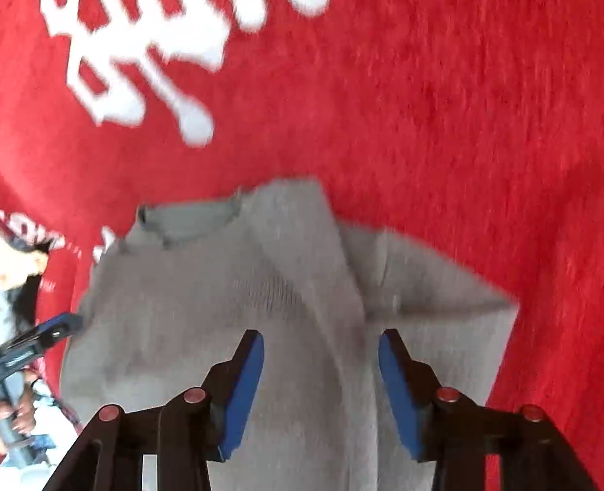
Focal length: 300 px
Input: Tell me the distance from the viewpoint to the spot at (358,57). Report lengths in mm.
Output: ~97 mm
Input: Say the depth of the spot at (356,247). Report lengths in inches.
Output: ~6.3 in
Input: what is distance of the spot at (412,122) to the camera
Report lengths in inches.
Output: ~4.6 in
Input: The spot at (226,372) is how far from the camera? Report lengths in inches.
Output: ~3.5 in
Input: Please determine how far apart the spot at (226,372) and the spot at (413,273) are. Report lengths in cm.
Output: ~10.0 cm
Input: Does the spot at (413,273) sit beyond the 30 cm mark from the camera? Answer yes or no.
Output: No
